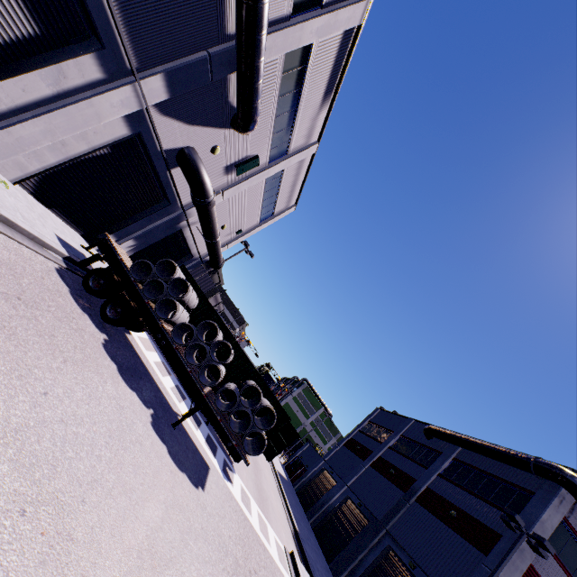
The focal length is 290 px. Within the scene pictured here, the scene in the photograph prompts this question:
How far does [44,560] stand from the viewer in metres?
3.33

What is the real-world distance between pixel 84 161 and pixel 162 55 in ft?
15.6

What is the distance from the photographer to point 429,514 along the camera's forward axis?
20328 millimetres

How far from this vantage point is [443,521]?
1919 centimetres

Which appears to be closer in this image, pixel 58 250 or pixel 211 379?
pixel 58 250

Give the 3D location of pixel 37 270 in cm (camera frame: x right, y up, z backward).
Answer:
(-684, 50, -786)

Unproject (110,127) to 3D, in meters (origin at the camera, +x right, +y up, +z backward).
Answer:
(-6.05, 5.46, -9.80)

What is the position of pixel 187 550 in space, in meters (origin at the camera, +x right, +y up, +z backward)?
(-2.16, -5.58, -6.15)

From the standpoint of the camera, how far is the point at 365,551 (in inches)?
821

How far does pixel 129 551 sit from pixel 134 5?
1192 cm

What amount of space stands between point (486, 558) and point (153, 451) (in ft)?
62.9

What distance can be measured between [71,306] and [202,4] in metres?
9.56

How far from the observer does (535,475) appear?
1712cm

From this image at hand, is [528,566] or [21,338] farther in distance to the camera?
[528,566]

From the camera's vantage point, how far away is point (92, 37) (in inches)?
304

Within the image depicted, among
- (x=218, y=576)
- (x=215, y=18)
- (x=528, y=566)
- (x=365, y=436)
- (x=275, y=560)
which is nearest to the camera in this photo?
(x=218, y=576)

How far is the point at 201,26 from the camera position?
29.0ft

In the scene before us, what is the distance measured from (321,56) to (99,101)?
9643 millimetres

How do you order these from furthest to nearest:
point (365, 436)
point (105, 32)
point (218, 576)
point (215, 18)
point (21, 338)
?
point (365, 436) > point (215, 18) > point (105, 32) > point (218, 576) > point (21, 338)

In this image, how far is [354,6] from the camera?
37.7ft

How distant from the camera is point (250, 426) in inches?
399

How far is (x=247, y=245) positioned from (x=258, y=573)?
2364cm
